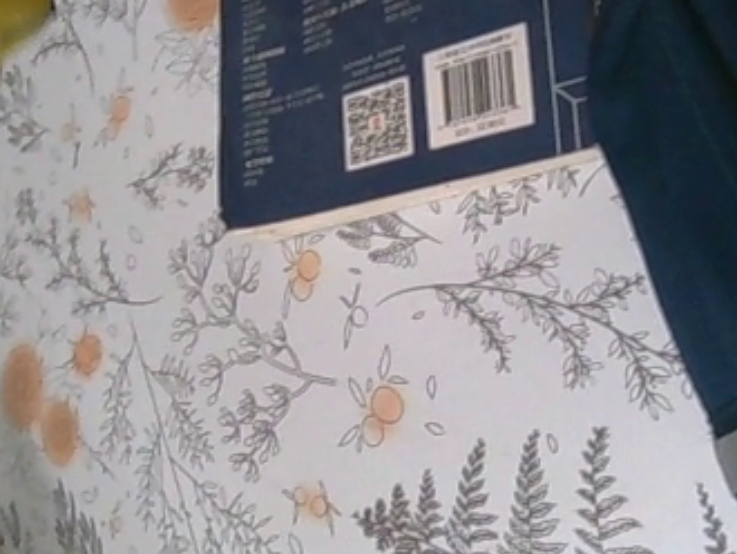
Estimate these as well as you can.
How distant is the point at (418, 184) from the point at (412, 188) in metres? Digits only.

0.003

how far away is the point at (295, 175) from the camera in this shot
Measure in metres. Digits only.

0.286

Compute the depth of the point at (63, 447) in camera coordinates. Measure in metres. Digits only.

0.386

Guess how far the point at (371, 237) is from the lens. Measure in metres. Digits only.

0.281

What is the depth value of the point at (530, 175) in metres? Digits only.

0.245

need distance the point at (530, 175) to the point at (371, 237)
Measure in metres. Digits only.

0.060

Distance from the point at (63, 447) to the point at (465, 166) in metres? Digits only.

0.238

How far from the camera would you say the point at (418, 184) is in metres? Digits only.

0.257

